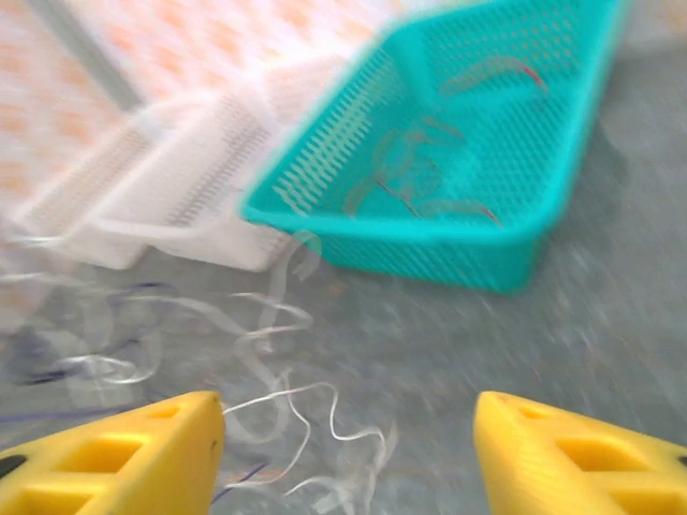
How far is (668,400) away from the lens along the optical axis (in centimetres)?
23.4

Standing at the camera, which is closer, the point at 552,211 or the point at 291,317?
the point at 552,211

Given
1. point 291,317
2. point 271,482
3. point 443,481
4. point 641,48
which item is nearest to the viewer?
point 443,481

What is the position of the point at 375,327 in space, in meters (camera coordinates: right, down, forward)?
(0.023, 0.062, 0.354)

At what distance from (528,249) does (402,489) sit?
172 millimetres

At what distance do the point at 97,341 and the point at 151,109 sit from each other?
1.563ft

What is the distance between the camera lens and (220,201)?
62.7cm

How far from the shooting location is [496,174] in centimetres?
41.3

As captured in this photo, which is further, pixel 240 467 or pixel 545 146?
pixel 545 146

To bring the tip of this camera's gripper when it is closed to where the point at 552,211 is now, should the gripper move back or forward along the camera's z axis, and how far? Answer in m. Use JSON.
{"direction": "forward", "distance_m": 0.128}

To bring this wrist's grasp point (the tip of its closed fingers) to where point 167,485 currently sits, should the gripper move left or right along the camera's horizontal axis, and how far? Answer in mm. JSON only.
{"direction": "left", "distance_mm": 30}

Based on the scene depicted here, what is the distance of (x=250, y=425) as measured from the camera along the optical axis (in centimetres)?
34.0

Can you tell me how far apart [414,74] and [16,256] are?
0.680 meters

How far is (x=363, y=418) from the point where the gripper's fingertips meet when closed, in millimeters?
226

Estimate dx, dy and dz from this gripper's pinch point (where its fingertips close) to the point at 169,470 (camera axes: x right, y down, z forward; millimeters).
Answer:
(-29, 0, -26)

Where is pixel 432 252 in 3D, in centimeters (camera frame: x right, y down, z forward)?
(5.8, -0.1, 29.0)

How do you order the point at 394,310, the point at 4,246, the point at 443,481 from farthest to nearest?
the point at 4,246 → the point at 394,310 → the point at 443,481

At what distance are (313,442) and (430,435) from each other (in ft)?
0.288

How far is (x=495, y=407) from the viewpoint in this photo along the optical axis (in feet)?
0.270

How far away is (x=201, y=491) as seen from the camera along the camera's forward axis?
8.1cm

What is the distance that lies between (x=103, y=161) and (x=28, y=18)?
0.802 feet

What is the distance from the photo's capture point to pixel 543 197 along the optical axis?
0.753ft

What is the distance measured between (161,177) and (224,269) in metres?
0.178

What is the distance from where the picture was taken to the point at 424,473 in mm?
262

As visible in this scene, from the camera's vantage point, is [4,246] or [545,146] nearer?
[545,146]

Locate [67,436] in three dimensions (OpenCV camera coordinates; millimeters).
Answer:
(-47, 31, 70)

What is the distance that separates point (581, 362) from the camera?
10.50 inches
